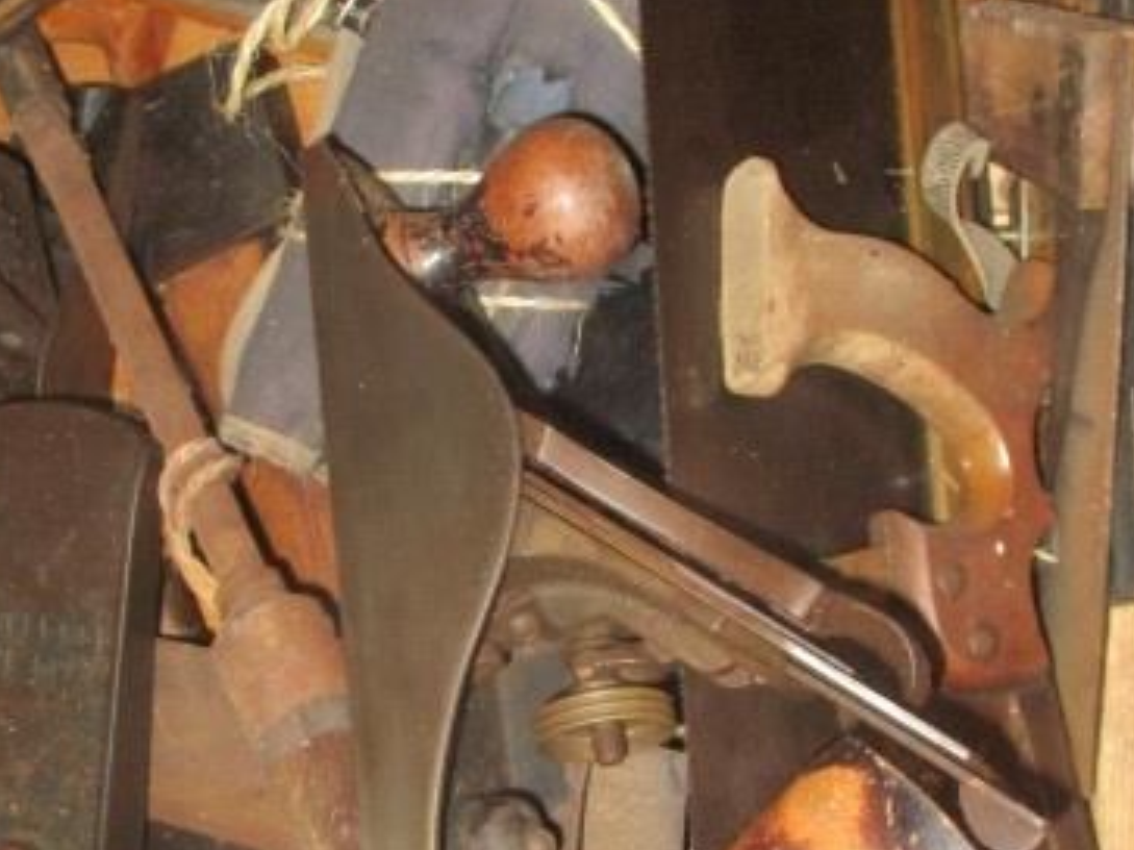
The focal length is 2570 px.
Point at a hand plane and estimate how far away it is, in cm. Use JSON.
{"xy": [438, 629], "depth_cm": 49.5}
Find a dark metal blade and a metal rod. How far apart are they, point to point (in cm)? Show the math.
Dark metal blade: pixel (835, 148), depth ≈ 57.8 cm
Metal rod: pixel (126, 304), depth ≈ 60.8 cm
Offset across the image ≈ 16.7 cm
Depth offset = 60.8 − 57.8 = 3.0 cm
Straight-line distance = √(offset across the image² + depth offset²) = √(16.7² + 3.0²) = 17.0 cm
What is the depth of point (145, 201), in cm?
65.4
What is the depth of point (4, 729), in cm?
60.3
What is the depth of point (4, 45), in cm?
62.6
